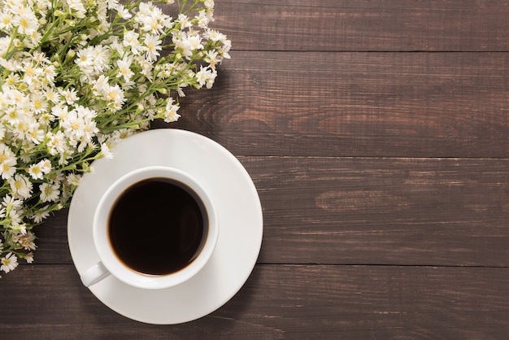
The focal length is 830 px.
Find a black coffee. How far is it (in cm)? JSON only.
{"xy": [158, 226], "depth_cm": 63.0}
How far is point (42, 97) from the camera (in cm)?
55.6
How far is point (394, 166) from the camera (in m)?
0.679
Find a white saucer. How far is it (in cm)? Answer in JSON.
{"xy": [228, 242], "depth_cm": 62.5}
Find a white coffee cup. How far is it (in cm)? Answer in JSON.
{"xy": [114, 259], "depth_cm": 60.5}
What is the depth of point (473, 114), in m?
0.681
